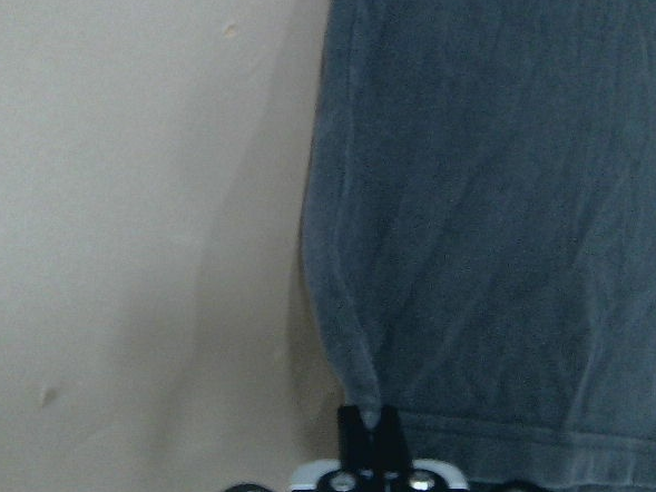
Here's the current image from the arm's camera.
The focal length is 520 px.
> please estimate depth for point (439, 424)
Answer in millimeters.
171 mm.
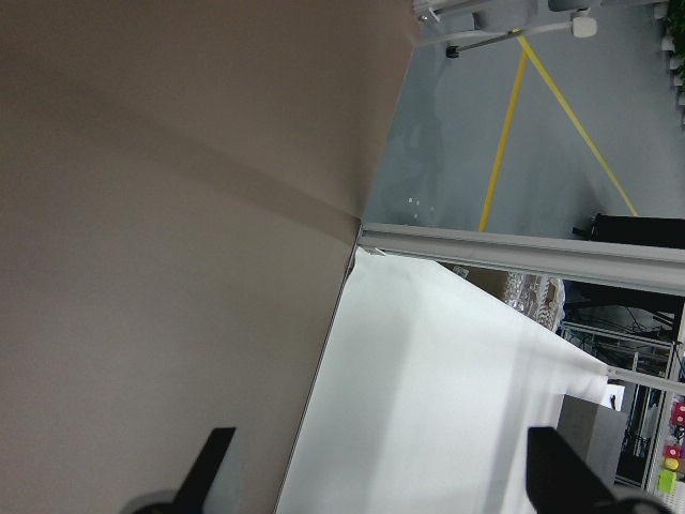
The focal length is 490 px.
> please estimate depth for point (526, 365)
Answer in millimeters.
1097 mm.
